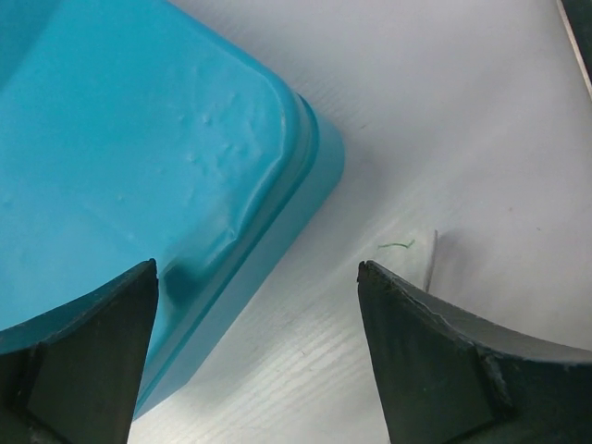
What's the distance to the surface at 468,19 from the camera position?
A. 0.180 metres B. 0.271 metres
A
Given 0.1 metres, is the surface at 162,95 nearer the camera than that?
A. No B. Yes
A
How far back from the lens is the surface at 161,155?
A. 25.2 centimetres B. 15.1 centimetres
B
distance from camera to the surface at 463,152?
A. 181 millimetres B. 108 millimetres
A
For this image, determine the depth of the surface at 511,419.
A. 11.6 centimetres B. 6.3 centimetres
B
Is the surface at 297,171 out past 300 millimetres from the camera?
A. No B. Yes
A
